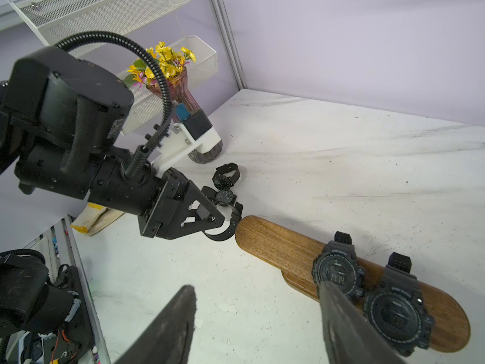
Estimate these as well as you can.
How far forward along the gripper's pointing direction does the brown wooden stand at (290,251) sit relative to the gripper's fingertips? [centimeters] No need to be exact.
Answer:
13 centimeters forward.
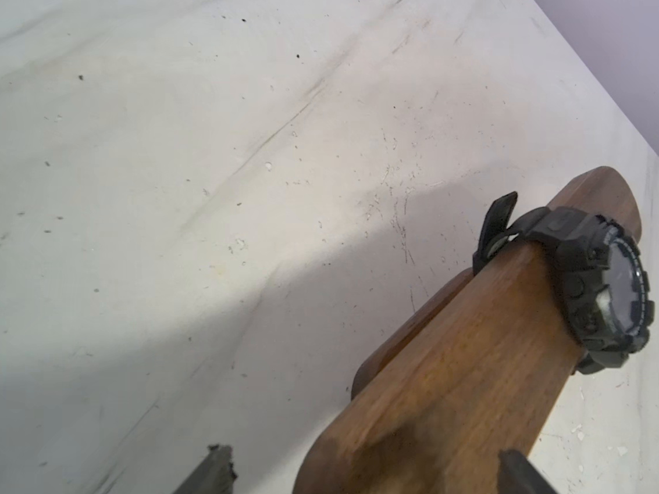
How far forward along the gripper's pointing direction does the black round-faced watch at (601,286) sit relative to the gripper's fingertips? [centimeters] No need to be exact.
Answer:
7 centimeters forward.
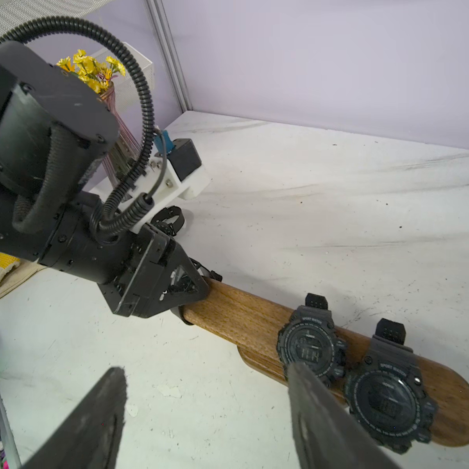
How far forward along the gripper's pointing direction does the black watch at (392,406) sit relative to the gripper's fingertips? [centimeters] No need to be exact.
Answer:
5 centimeters forward.
